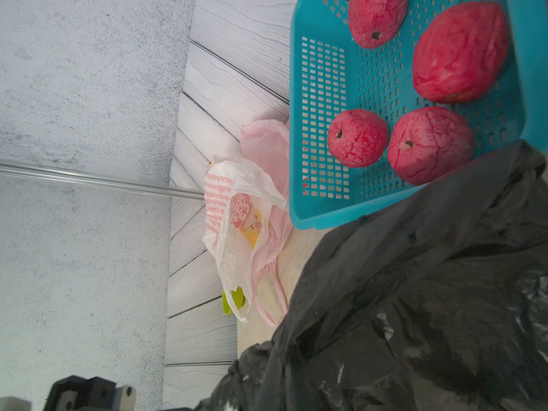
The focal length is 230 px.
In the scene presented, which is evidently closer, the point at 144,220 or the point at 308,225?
the point at 308,225

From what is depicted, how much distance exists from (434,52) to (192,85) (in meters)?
0.49

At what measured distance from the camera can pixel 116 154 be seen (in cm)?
70.4

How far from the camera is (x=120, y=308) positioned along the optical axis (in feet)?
2.24

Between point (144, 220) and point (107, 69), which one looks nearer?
point (107, 69)

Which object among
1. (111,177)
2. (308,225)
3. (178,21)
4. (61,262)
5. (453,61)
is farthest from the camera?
(111,177)

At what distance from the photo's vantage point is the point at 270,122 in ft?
1.74

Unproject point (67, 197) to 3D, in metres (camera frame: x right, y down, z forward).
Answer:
(-0.609, -0.020, 0.720)

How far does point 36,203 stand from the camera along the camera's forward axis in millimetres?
680

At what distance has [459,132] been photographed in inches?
7.31

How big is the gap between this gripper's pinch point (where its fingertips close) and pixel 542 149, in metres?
0.15

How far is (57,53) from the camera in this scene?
0.47 m

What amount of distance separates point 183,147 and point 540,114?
0.72 m

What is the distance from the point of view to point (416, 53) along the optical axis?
208mm

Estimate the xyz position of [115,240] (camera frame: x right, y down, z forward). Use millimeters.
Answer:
(-488, 105, 741)

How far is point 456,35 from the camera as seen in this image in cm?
17.6

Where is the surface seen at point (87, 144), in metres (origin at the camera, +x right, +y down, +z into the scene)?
(-0.496, -0.151, 0.656)

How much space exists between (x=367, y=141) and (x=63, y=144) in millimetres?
756

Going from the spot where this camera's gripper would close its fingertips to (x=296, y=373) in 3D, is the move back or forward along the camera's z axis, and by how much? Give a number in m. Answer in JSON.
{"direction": "back", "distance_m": 0.020}

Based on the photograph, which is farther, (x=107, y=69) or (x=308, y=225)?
(x=107, y=69)

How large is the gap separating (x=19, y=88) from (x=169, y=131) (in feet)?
0.91

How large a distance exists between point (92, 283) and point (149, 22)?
631 millimetres

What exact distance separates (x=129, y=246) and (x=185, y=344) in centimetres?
34.0

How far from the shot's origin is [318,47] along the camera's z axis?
1.166 feet

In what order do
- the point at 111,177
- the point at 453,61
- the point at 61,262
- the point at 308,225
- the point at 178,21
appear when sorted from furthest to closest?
the point at 111,177
the point at 61,262
the point at 178,21
the point at 308,225
the point at 453,61

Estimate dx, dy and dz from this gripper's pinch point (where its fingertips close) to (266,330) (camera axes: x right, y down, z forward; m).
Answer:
(-0.023, 0.238, 0.474)

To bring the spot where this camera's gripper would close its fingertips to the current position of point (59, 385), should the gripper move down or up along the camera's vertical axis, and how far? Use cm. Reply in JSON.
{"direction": "down", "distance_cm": 7.7}
